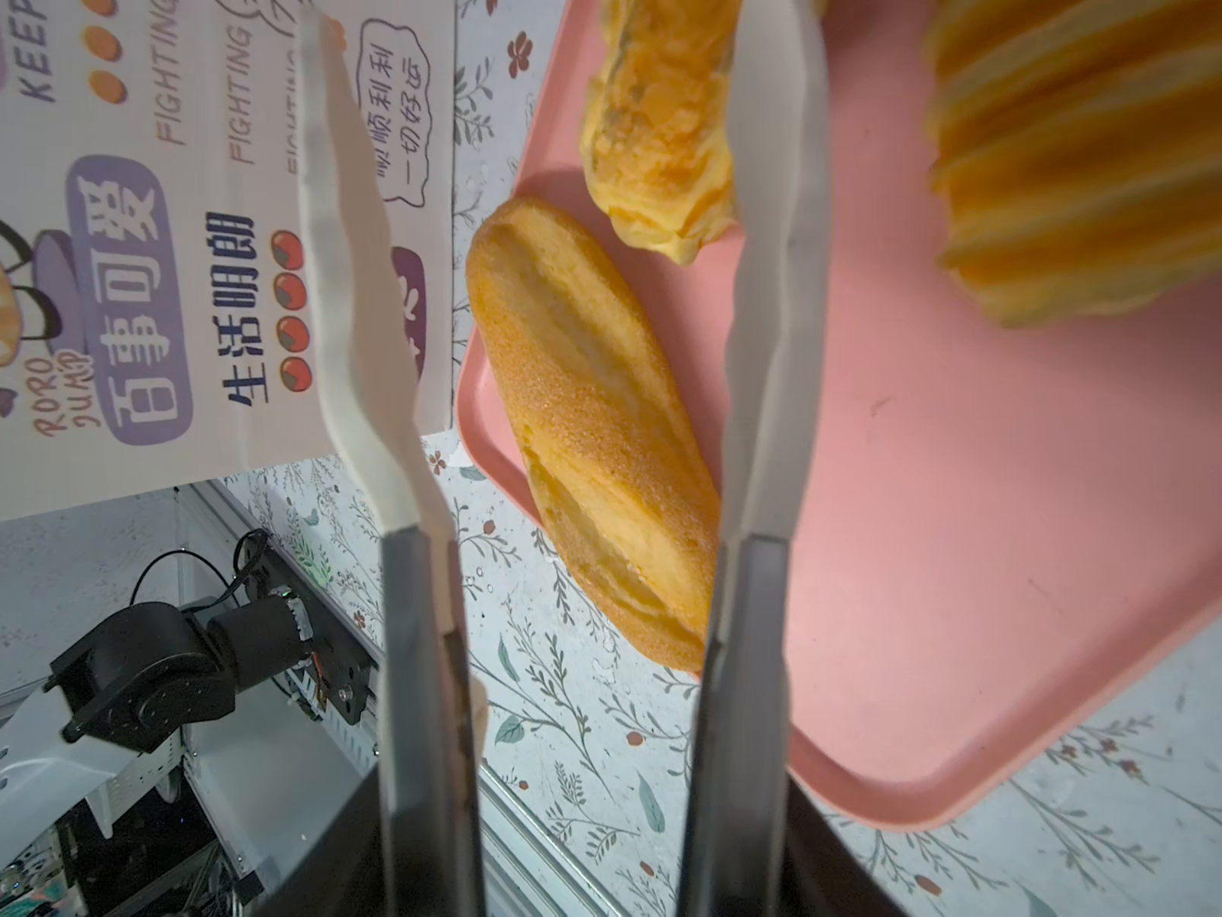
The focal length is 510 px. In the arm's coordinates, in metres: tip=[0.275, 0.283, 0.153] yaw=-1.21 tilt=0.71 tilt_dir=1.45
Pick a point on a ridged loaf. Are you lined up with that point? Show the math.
Ridged loaf: at (1122, 159)
Where the gripper would land if it went straight down: (784, 535)
Gap right in the image ≈ 0.075 m
Gap up in the image ≈ 0.104 m
Image right, in the arm's axes = (cos(yaw), sin(yaw)) = (cos(-1.21), sin(-1.21)) = (0.353, -0.936)
Image up, in the arm's axes = (-sin(yaw), cos(yaw)) = (0.936, 0.353)
Move = gap right · image right + gap up · image up = 0.075 · (0.353, -0.936) + 0.104 · (0.936, 0.353) = (0.124, -0.033) m
New position = tip + move = (0.275, 0.283) + (0.124, -0.033) = (0.399, 0.250) m
Distance to move = √(0.124² + (-0.033)²) = 0.128 m
Lined up (within 0.02 m)? 0.128 ≥ 0.02, so no
